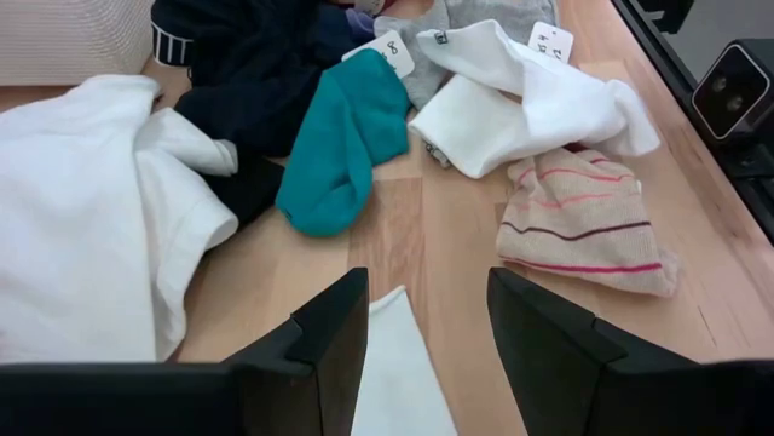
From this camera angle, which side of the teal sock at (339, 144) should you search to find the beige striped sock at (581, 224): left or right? right
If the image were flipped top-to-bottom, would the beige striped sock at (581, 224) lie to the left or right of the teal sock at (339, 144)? right
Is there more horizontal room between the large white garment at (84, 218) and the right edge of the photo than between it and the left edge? yes
